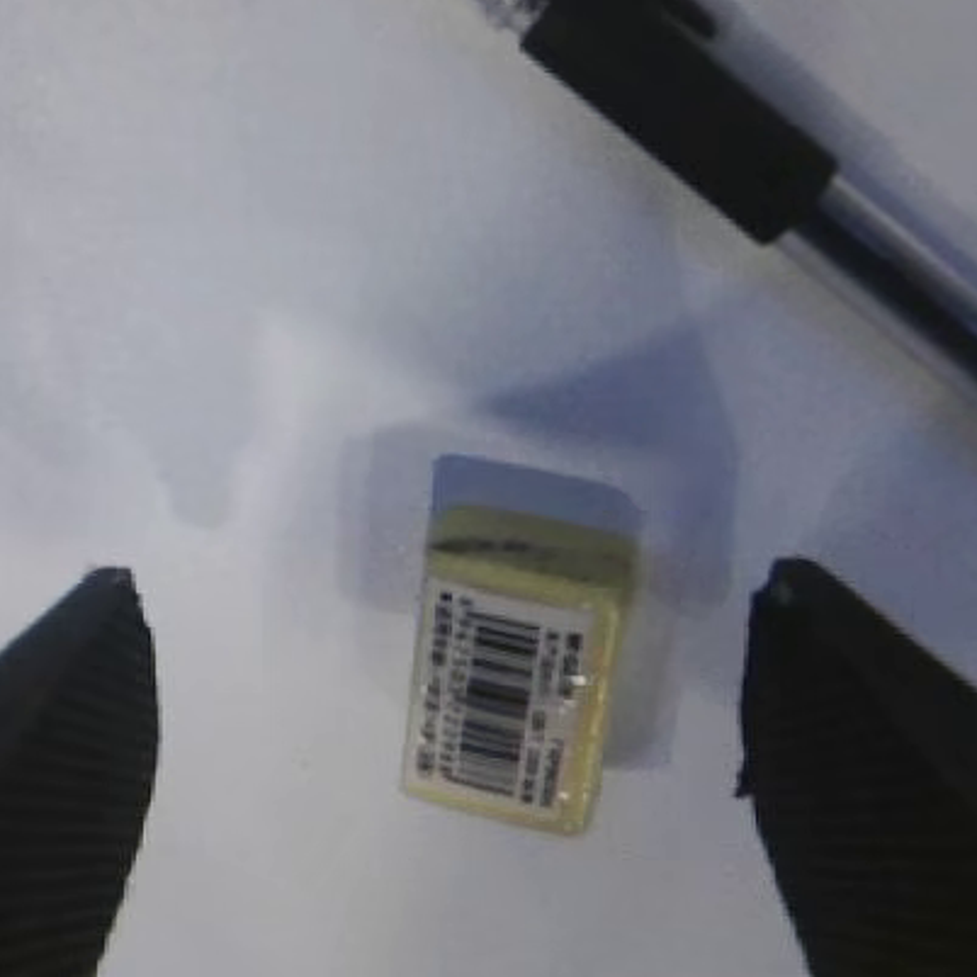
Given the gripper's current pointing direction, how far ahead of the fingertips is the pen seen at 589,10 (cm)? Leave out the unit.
1.1
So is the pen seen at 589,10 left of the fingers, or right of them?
right
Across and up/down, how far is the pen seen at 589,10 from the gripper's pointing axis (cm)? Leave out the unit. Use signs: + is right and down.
[1.4, -5.6]
